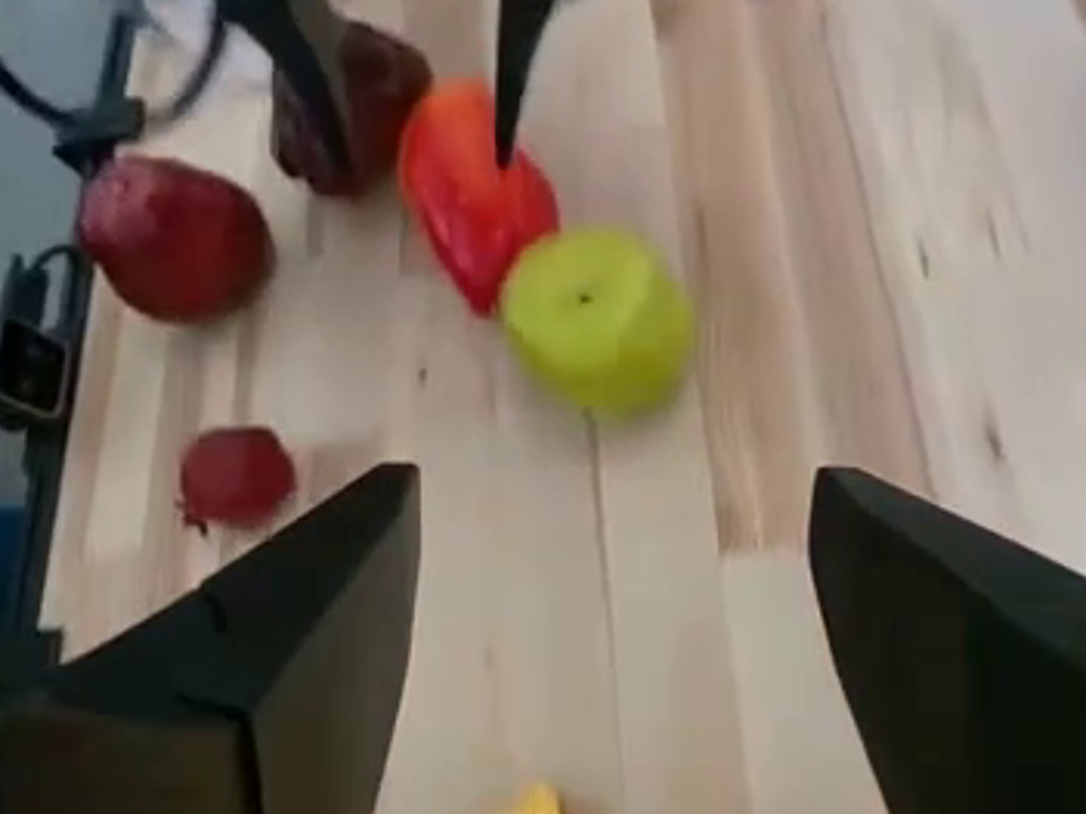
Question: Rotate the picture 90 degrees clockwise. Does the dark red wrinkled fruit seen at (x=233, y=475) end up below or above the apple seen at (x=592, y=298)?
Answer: Above

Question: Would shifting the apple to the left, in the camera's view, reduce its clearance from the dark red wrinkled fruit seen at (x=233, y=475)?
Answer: Yes

